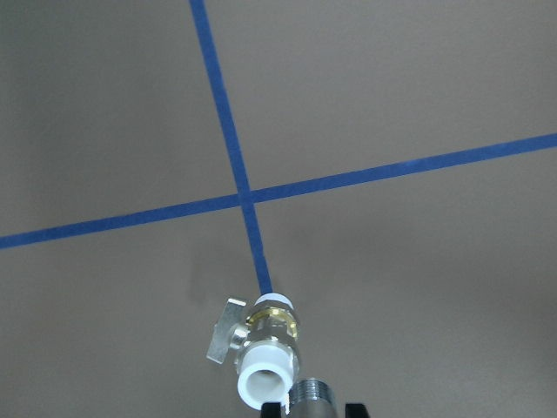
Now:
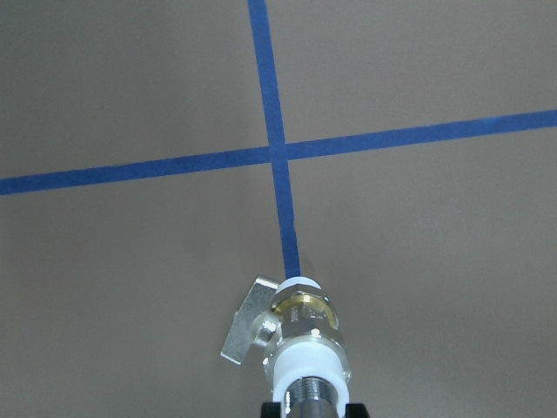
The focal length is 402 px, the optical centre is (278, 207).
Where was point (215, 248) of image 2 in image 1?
[203, 274]
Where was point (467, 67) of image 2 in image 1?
[387, 123]
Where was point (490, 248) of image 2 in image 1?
[423, 263]
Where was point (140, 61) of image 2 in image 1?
[135, 137]
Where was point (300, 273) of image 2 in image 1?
[272, 289]
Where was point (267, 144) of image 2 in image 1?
[236, 192]
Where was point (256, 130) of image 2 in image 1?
[227, 182]
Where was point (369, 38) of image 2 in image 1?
[307, 107]
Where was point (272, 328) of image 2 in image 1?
[243, 335]
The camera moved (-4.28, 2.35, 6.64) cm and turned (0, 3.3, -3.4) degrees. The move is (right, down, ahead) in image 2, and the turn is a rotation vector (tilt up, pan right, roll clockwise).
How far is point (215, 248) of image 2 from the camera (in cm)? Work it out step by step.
In image 1: (203, 274)
Lens distortion: small
Without the rotation = (203, 274) rotated by (0, -3.3, 3.4) degrees = (175, 270)
Disparity in x = 175 − 215 = -40 px
Pixels from centre = 175 − 278 = -103 px
Depth = (focal length × move right − pixels from centre × move ahead) ÷ disparity = (402 × (-4.28) − (-103) × 6.64) ÷ (-40) = (-1720.56 − (-683.92)) ÷ (-40) = -1036.64 ÷ (-40) = 25.9 cm
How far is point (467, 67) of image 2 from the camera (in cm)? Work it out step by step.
In image 1: (387, 123)
Lens distortion: small
Without the rotation = (387, 123) rotated by (0, -3.3, 3.4) degrees = (367, 130)
Disparity in x = 367 − 467 = -100 px
Pixels from centre = 367 − 278 = 89 px
Depth = (focal length × move right − pixels from centre × move ahead) ÷ disparity = (402 × (-4.28) − 89 × 6.64) ÷ (-100) = (-1720.56 − 590.96) ÷ (-100) = -2311.52 ÷ (-100) = 23.1 cm
